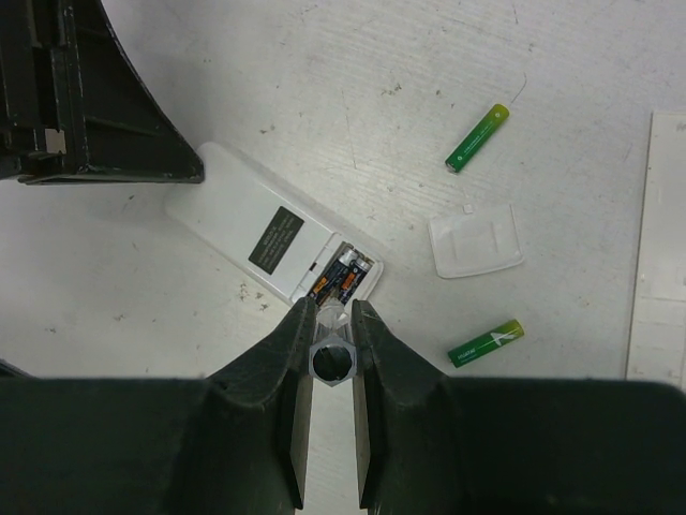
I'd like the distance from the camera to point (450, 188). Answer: Around 24cm.
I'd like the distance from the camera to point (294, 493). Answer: Around 8cm.
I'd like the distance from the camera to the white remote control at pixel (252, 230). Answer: Around 24cm.
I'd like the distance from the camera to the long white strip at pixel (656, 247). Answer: Around 23cm.
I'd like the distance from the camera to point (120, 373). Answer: Around 28cm.
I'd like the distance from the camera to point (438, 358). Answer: Around 25cm.
